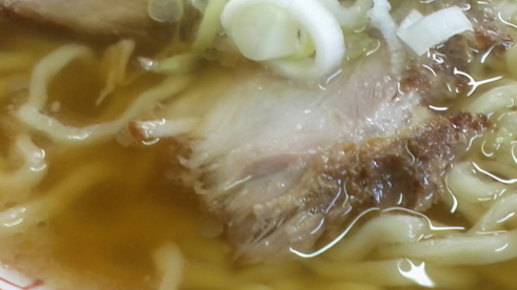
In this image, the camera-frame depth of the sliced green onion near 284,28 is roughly 18.9 cm.
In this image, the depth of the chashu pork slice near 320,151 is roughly 17.9 cm.
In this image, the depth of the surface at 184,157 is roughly 18.5 cm.
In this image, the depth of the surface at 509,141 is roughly 18.6 cm.
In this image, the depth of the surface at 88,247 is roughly 17.6 cm.
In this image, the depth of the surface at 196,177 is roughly 18.3 cm.
